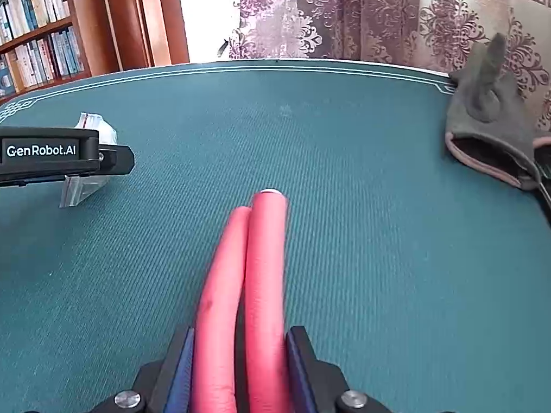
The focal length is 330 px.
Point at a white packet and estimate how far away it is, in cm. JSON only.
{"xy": [77, 188], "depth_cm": 20.8}
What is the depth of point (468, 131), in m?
0.198
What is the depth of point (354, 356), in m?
0.131
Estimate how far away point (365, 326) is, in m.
0.140
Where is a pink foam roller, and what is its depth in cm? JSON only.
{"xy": [249, 254], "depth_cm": 12.8}
